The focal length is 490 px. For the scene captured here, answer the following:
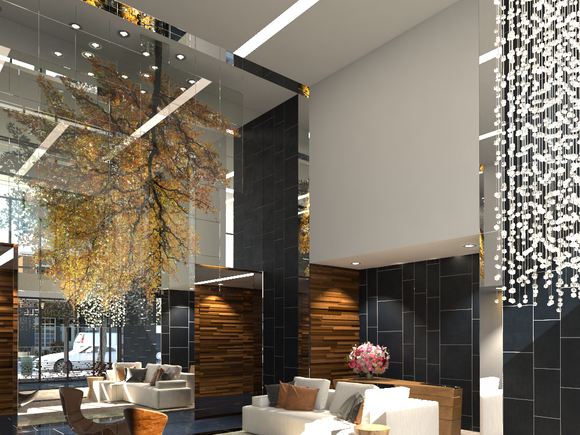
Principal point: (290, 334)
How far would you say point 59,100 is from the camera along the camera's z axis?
21.0ft

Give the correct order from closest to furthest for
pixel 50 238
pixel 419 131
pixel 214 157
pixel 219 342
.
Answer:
pixel 50 238
pixel 419 131
pixel 214 157
pixel 219 342

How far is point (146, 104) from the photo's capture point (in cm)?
719

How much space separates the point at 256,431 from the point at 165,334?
96.0 inches

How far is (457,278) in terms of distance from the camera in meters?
7.88

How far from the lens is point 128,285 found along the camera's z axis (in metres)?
7.00

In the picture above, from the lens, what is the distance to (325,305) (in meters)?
8.92

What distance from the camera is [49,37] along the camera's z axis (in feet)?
23.6

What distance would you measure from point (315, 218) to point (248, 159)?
2.08 m

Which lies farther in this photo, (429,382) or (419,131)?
(429,382)

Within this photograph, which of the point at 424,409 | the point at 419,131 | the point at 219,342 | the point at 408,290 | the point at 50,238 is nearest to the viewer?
the point at 424,409

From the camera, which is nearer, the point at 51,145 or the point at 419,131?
the point at 51,145

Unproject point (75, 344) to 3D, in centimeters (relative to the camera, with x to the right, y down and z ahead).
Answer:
(-325, 14, 741)

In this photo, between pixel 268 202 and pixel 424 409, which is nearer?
pixel 424 409

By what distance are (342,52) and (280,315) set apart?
14.7 ft

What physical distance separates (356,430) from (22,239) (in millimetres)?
5398

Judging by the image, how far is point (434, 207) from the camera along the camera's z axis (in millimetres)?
6727

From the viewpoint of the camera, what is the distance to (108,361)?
773 cm

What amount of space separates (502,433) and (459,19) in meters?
5.40

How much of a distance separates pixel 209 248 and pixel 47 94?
297 cm

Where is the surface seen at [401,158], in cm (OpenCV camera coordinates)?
(164, -259, 715)

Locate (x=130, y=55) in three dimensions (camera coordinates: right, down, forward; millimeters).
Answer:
(-2297, -4020, 7035)

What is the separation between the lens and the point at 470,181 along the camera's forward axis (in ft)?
20.7
